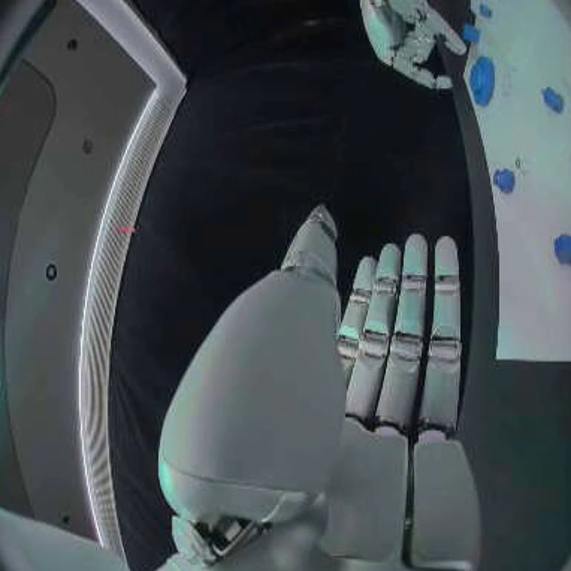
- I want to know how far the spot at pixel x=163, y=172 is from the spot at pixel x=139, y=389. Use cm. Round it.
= 93
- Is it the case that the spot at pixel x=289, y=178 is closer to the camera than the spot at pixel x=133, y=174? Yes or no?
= yes
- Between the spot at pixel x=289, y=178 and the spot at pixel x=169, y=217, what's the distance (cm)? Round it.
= 59
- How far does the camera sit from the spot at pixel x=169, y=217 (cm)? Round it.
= 86
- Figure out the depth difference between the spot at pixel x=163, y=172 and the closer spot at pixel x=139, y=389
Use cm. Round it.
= 30
